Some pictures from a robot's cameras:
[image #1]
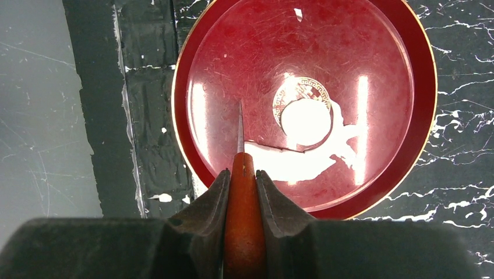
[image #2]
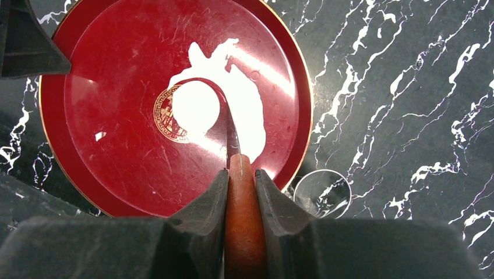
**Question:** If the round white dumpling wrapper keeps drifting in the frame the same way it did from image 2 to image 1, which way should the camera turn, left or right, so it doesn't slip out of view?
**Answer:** right

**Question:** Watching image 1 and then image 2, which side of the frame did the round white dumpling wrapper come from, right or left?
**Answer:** right

